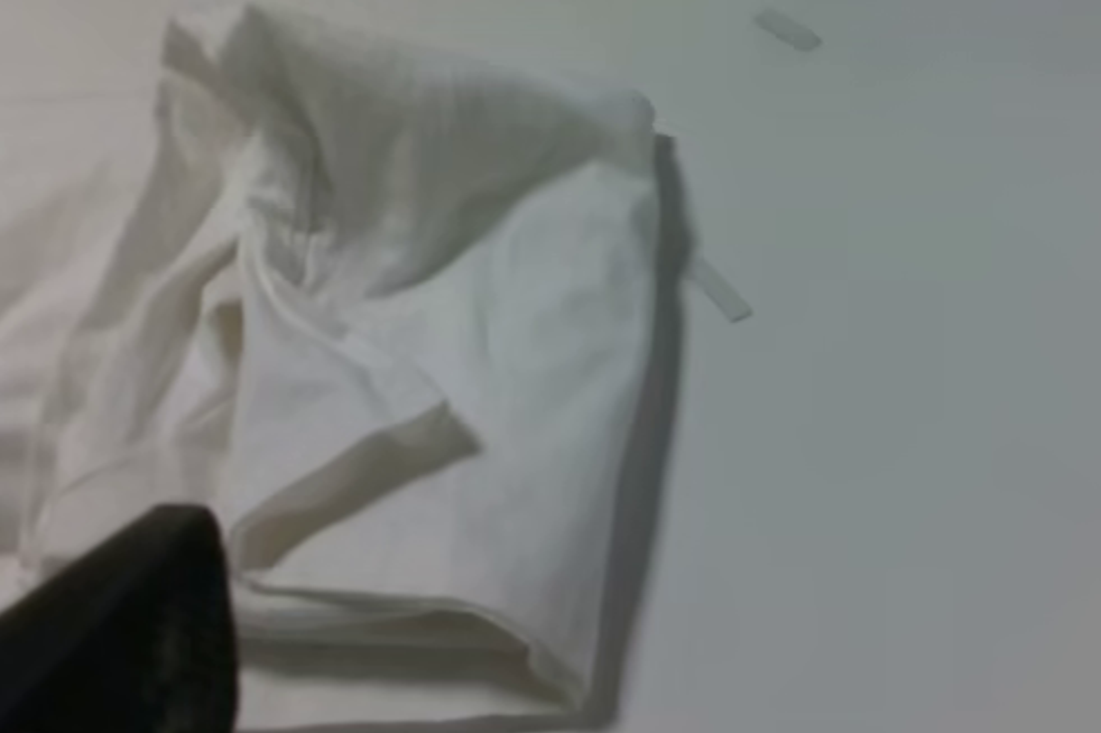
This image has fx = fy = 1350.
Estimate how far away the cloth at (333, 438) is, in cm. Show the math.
Actual size ~ 21.5 cm
Edge pixels: (282, 731), (402, 44)
Apparent size = sqrt((402 - 282)**2 + (731 - 44)**2) = 697 px
Depth = focal length * actual size / apparent size = 1350 * 21.5 / 697 = 41.6 cm
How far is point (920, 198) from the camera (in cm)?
49.9
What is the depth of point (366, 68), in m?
0.448
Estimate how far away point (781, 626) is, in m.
0.379
